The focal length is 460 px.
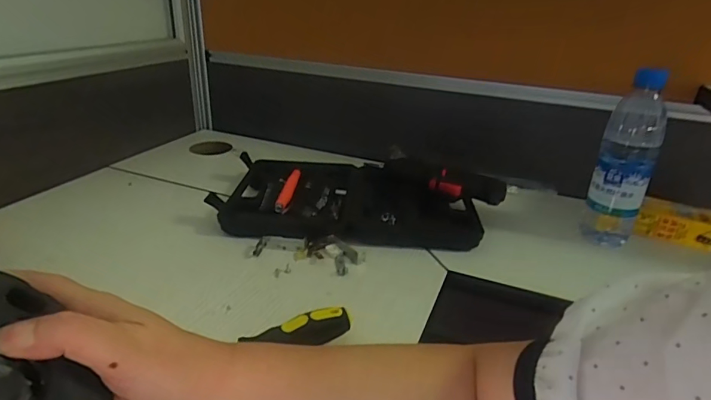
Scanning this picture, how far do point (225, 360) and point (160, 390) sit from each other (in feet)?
0.124

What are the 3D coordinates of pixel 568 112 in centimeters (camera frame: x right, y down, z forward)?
(32.6, -13.4, 70.3)

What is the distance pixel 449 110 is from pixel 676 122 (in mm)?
320

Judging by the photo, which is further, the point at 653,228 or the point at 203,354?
the point at 653,228

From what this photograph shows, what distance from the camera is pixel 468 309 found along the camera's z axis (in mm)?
556

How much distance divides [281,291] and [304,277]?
0.032 meters

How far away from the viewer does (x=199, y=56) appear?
919 mm

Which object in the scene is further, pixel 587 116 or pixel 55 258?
pixel 587 116

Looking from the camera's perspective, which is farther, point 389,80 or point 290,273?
point 389,80

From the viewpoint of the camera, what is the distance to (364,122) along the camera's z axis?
0.879 metres

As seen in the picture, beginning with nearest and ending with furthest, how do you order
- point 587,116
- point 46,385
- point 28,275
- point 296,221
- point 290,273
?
point 46,385 < point 28,275 < point 290,273 < point 296,221 < point 587,116

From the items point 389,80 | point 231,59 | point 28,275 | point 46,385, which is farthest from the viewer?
point 231,59

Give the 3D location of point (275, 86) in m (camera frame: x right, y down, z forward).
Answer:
(-0.156, -0.223, 0.902)

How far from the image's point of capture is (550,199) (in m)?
0.725

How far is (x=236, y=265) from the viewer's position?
543 mm

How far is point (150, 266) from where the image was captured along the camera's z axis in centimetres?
54.9

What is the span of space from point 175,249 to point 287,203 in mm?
151

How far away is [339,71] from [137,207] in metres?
0.401

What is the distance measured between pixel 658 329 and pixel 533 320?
279mm

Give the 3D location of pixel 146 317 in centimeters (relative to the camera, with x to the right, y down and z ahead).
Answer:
(-11.2, 6.3, 24.5)

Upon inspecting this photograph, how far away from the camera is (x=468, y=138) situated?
2.602ft

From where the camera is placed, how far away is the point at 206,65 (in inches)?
36.85

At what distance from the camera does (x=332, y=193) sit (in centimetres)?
67.9
